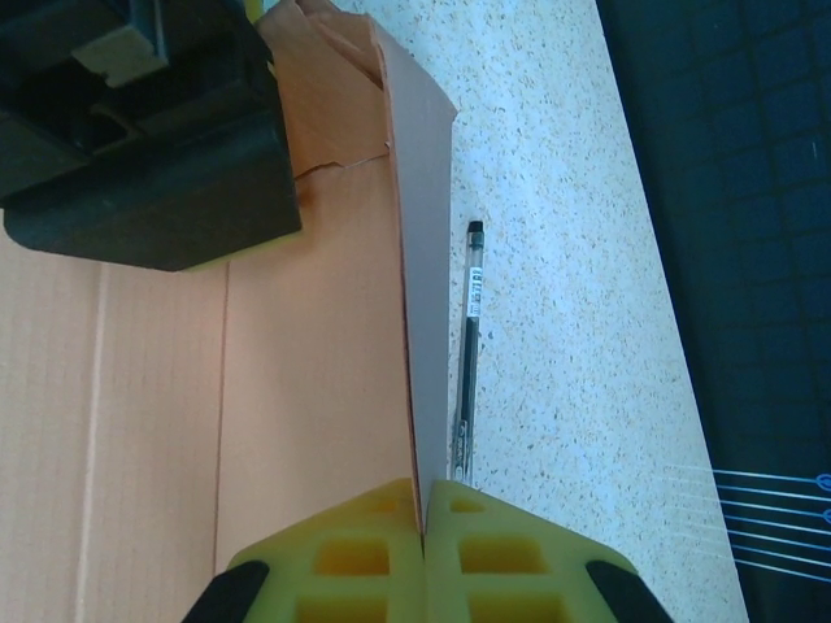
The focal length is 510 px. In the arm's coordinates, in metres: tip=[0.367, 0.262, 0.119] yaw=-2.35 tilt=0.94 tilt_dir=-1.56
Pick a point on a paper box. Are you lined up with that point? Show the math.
Paper box: pixel (312, 391)
Going straight down, the gripper lands at: (208, 456)
Gap right in the image: about 0.014 m
Gap up in the image: about 0.021 m
Image right, in the arm's axes = (cos(yaw), sin(yaw)) = (cos(-2.35), sin(-2.35)) = (-0.703, -0.711)
Image up, in the arm's axes = (-sin(yaw), cos(yaw)) = (0.711, -0.703)
Move = gap right * image right + gap up * image up = 0.014 * (-0.703, -0.711) + 0.021 * (0.711, -0.703) = (0.005, -0.025) m
New position = tip + move = (0.367, 0.262) + (0.005, -0.025) = (0.372, 0.237) m
Distance to move = sqrt(0.005^2 + (-0.025)^2) = 0.025 m
Lined up (within 0.02 m)? 0.025 >= 0.02, so no
